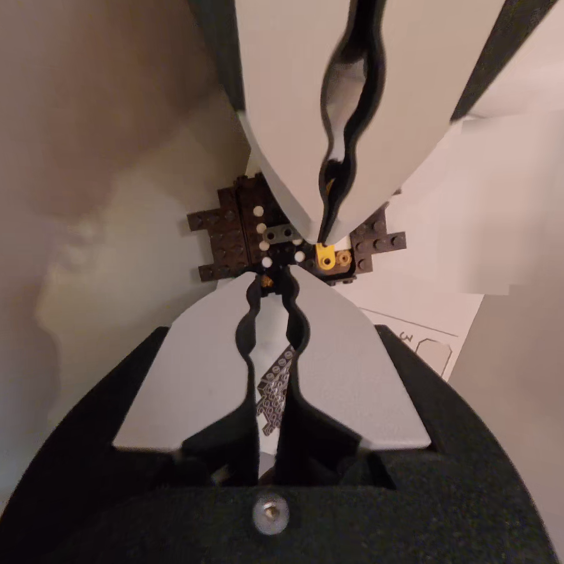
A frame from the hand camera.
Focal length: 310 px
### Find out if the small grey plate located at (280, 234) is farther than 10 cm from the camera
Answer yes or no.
Yes

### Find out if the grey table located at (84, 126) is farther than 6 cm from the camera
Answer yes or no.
Yes

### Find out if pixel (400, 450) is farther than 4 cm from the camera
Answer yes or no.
Yes

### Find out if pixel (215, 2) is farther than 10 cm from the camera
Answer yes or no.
No

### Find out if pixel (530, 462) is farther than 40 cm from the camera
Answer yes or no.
No

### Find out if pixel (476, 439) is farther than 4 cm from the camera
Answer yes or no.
Yes

